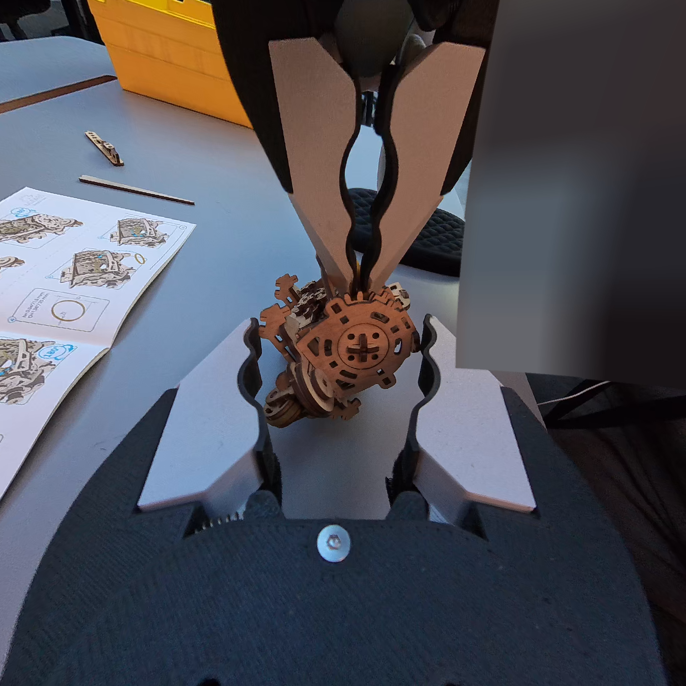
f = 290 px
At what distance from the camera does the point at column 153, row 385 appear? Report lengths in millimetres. 173
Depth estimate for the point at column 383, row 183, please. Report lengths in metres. 0.119
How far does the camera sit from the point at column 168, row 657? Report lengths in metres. 0.039
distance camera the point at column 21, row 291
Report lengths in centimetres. 18.6
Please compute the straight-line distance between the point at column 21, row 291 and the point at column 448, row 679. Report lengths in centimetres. 27.8
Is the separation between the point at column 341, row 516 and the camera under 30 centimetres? Yes.
